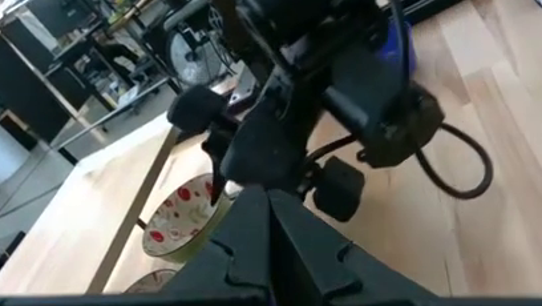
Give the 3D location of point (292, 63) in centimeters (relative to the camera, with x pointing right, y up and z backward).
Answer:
(1.5, 6.3, -30.3)

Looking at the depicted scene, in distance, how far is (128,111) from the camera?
4281 mm

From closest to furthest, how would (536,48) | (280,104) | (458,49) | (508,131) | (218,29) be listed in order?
(280,104), (508,131), (536,48), (458,49), (218,29)

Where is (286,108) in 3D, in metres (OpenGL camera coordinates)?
(0.011, 0.035, -0.335)

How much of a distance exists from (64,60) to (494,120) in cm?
378.6

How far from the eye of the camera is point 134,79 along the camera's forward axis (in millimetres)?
4179

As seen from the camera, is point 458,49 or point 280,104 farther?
point 458,49

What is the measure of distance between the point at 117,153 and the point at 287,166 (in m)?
0.240

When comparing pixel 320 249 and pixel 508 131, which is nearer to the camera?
pixel 320 249

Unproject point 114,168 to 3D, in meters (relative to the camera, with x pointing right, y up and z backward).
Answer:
(-0.166, -0.016, -0.445)

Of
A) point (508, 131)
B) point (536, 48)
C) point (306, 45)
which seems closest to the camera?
point (306, 45)

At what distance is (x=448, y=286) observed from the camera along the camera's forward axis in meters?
0.314

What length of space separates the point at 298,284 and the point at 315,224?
0.012 m

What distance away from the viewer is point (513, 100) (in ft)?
1.324

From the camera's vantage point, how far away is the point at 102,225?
357 millimetres

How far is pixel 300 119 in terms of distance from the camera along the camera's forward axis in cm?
34.1

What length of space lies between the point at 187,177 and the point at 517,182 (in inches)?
18.24

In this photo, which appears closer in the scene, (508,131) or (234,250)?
(234,250)

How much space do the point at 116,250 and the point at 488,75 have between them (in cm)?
38.9

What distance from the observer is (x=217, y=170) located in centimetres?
40.4

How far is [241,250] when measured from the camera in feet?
0.239

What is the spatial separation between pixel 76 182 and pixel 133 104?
13.193 ft

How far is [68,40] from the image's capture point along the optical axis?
139.81 inches
